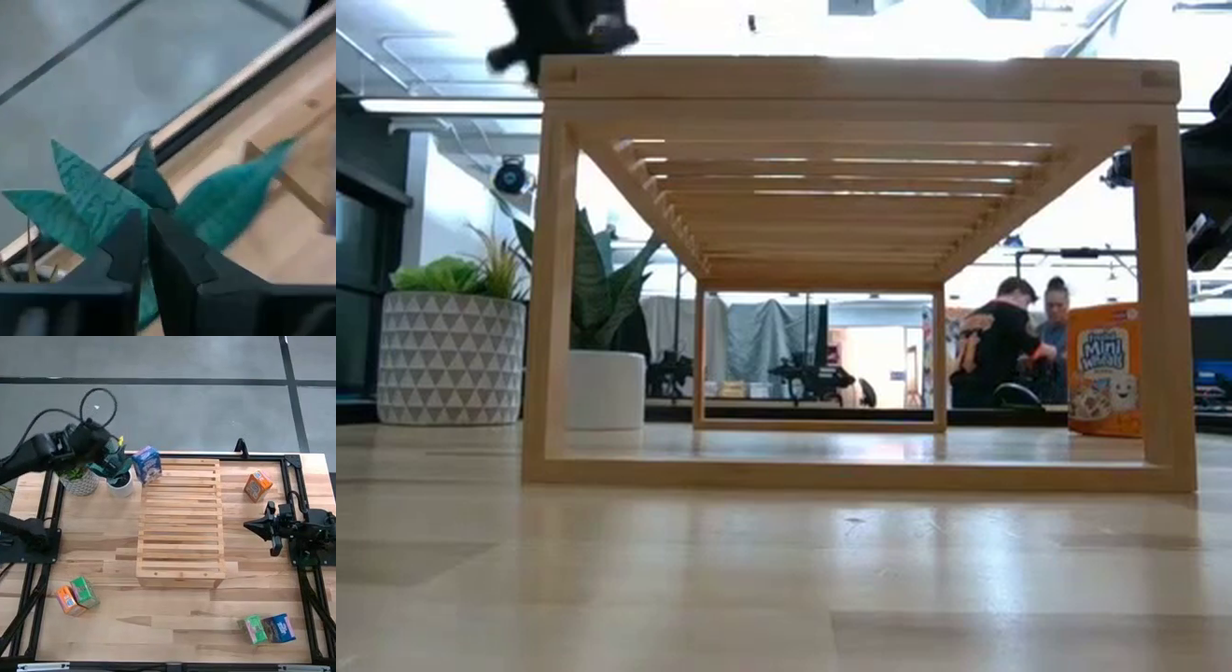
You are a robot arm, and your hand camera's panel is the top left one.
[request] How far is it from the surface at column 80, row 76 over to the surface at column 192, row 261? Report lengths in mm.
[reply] about 1685 mm
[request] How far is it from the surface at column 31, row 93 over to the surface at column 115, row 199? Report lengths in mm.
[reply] about 1607 mm
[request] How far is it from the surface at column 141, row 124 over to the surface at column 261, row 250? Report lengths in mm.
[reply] about 1116 mm
